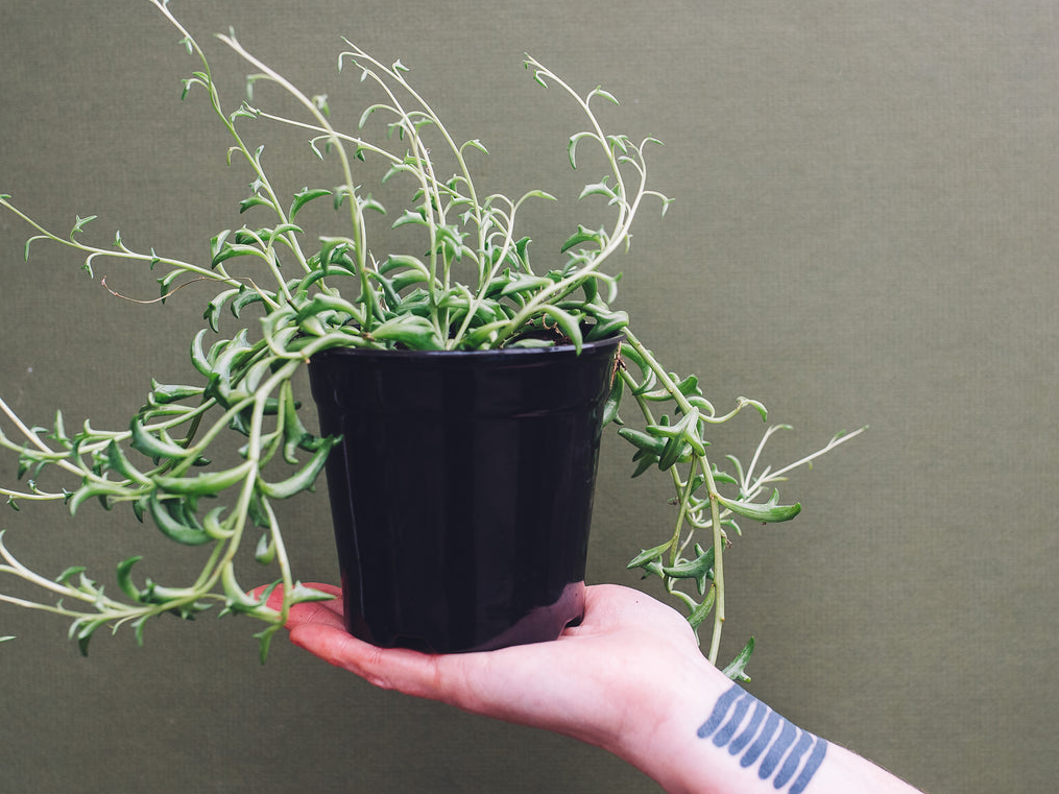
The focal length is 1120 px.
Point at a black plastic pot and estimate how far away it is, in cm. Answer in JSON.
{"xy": [463, 488], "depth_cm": 42.9}
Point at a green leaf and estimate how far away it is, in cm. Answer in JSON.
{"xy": [764, 508], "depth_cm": 46.1}
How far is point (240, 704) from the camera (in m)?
0.623
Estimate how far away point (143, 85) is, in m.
0.603
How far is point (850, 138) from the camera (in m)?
0.595
